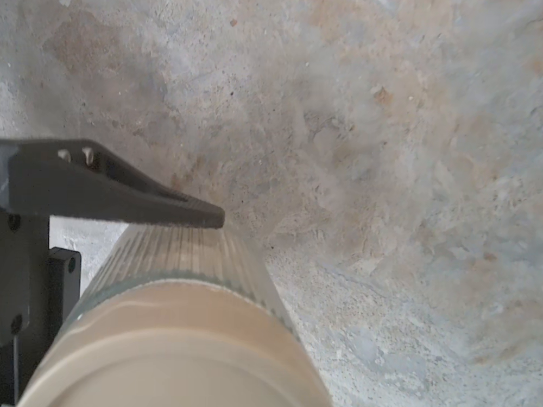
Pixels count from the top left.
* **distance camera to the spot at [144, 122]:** 237 millimeters
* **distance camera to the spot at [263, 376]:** 73 millimeters
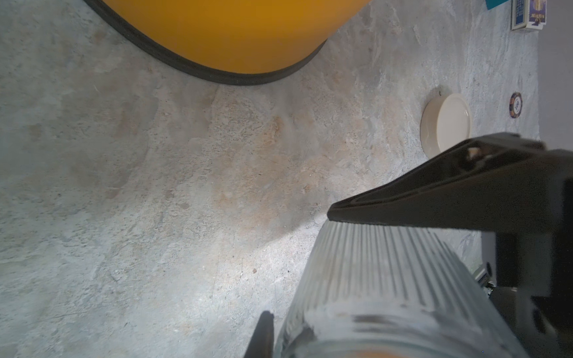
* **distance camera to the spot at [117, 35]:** 144 millimeters
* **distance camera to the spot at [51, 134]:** 131 millimeters
